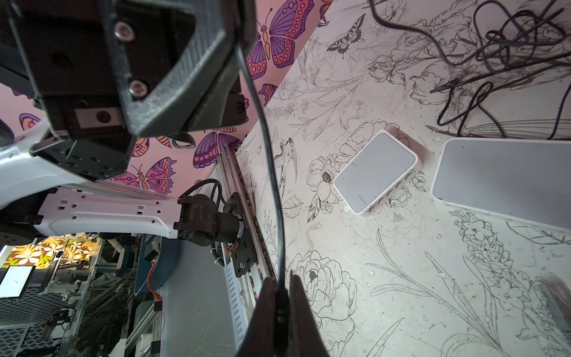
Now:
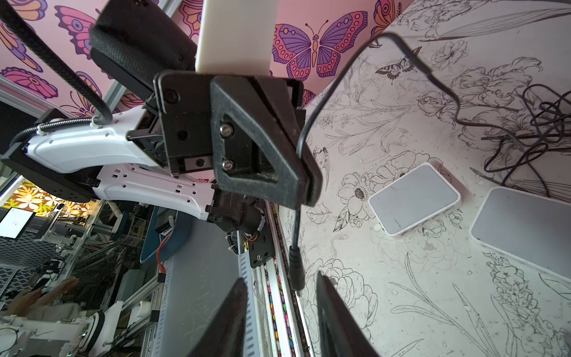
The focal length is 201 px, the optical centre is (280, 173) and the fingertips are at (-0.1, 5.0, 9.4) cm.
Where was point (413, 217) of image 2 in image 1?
[377, 189]
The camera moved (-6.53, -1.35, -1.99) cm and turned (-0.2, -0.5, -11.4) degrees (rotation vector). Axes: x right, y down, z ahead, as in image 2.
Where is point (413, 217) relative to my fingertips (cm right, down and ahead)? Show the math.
Match in image 1: (377, 189)
Lens distortion: small
With the camera's turn undone = (377, 189) rotated by (0.2, 0.5, 11.4) degrees = (374, 207)
Parallax in x = 374 − 413 = -39 px
Pixels from centre = 374 − 280 = 94 px
Depth = (focal length × move right − pixels from centre × move ahead) / parallax = (201 × (-6.53) − 94 × (-1.99)) / (-39) = (-1312.53 − (-187.06)) / (-39) = -1125.47 / (-39) = 28.9 cm
Right of the camera ≈ 19.2 cm
Down from the camera ≈ 5.8 cm
Offset = (right, down, depth) − fingertips = (19.2, 5.8, 28.9) − (-0.1, 5.0, 9.4) = (19.3, 0.8, 19.5) cm
Between the fingers? no
